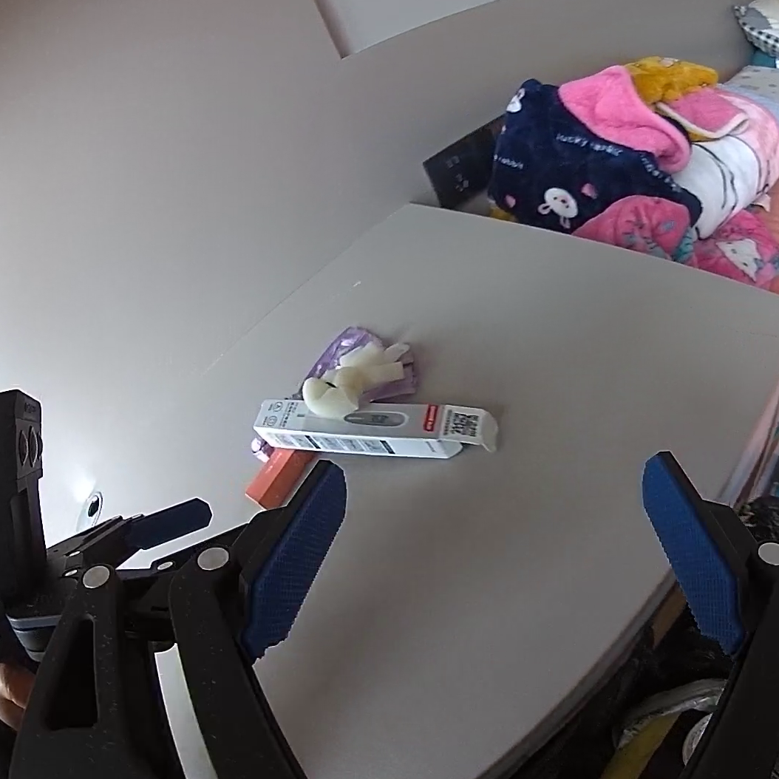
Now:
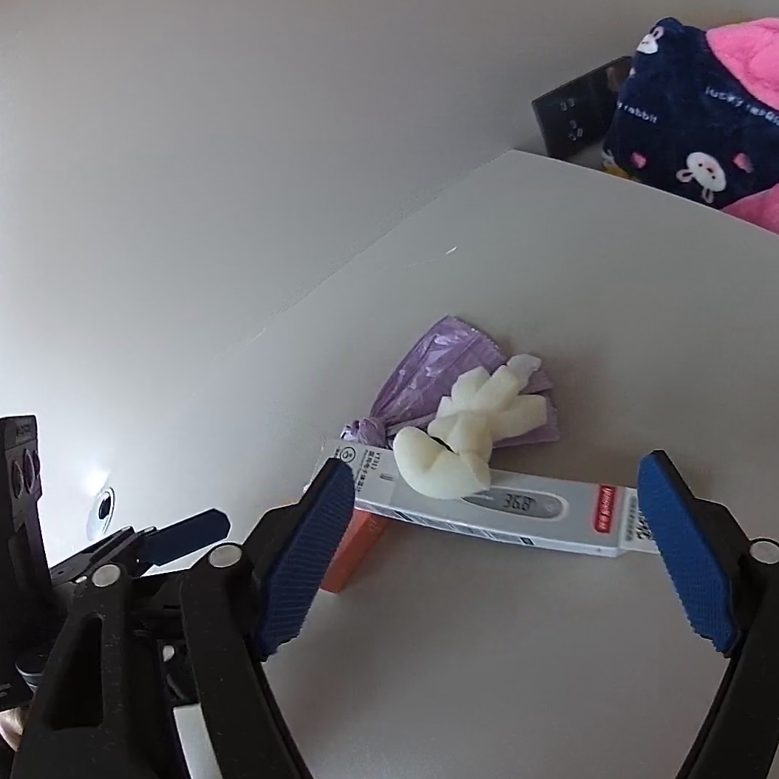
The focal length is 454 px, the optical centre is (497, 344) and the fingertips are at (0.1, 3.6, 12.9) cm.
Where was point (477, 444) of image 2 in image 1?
[351, 382]
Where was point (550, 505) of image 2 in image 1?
[397, 418]
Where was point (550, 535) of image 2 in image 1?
[398, 435]
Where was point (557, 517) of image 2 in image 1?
[401, 425]
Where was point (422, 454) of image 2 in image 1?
[316, 390]
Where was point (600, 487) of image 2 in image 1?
[429, 406]
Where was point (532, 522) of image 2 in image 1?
[387, 429]
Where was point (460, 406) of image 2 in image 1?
[343, 365]
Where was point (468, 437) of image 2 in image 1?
[345, 379]
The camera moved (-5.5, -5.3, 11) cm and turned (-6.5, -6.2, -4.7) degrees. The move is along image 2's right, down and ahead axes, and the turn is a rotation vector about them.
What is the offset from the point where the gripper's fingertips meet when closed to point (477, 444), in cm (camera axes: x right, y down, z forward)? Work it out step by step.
Same point in image 1: (351, 382)
Lens distortion: small
Without the rotation = (351, 382) rotated by (6.5, 6.2, 4.7) degrees = (403, 320)
Parallax in y = 320 − 444 = -124 px
Pixels from centre = 320 − 344 = -24 px
Depth = (focal length × move down − pixels from centre × move ahead) / parallax = (454 × (-5.3) − (-24) × 11) / (-124) = (-2406.2 − (-264)) / (-124) = -2142.2 / (-124) = 17.3 cm
Right of the camera = (x − centre x) × depth / focal length = (477 − 497) × 17.3 / 454 = -0.8 cm
Down from the camera = (y − centre y) × depth / focal length = (444 − 344) × 17.3 / 454 = 3.8 cm
From the fingertips = (right, down, depth) − fingertips = (-0.8, 3.8, 17.3) − (0.1, 3.6, 12.9) = (-0.9, 0.2, 4.4) cm
Between the fingers? no
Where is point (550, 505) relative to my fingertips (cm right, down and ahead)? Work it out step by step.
Same point in image 1: (397, 418)
Lens distortion: small
Without the rotation = (397, 418) rotated by (6.5, 6.2, 4.7) degrees = (445, 359)
Parallax in y = 359 − 505 = -146 px
Pixels from centre = 359 − 344 = 15 px
Depth = (focal length × move down − pixels from centre × move ahead) / parallax = (454 × (-5.3) − 15 × 11) / (-146) = (-2406.2 − 165) / (-146) = -2571.2 / (-146) = 17.6 cm
Right of the camera ≈ 2.2 cm
Down from the camera ≈ 6.6 cm
From the fingertips = (right, down, depth) − fingertips = (2.2, 6.6, 17.6) − (0.1, 3.6, 12.9) = (2.1, 3.0, 4.7) cm
Between the fingers? no
